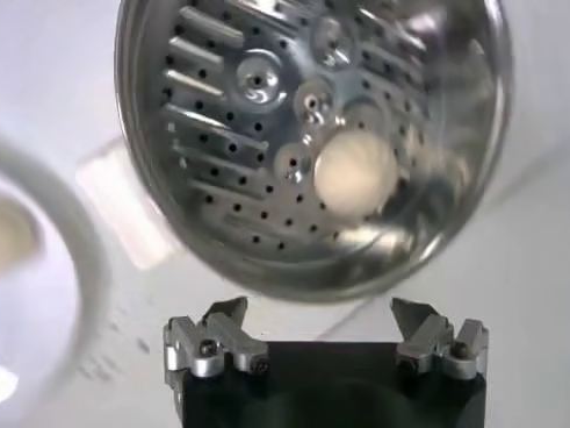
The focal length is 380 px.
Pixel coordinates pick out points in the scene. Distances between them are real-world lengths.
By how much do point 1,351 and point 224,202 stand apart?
11.96 inches

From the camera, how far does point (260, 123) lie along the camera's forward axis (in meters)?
0.322

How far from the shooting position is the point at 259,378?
0.143m

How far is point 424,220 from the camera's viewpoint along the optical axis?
13.24 inches

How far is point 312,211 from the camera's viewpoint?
0.348 meters

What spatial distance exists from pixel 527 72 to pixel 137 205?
0.576 meters

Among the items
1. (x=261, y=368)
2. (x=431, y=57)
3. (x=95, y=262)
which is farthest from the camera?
(x=95, y=262)

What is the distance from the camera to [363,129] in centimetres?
35.0

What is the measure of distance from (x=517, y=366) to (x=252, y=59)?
375mm

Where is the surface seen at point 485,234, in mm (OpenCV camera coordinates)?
(279, 28, 513)

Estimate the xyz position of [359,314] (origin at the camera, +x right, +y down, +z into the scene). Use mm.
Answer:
(103, 139, 522)

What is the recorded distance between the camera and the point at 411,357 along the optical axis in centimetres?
14.6

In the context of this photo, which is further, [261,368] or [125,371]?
[125,371]

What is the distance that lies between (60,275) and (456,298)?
457mm

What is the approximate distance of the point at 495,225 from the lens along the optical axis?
51.4 cm

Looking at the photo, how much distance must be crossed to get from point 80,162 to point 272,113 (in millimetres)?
228

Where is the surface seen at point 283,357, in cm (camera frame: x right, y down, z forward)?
(0.0, 5.9, 15.6)

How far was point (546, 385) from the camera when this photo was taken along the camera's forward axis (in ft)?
1.091

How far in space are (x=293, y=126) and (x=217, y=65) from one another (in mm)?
78

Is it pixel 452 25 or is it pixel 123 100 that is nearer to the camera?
pixel 123 100

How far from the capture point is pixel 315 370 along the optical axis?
14.8cm

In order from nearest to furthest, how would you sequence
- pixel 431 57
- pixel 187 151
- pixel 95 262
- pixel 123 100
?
pixel 123 100 → pixel 187 151 → pixel 431 57 → pixel 95 262

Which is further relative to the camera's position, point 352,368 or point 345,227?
point 345,227
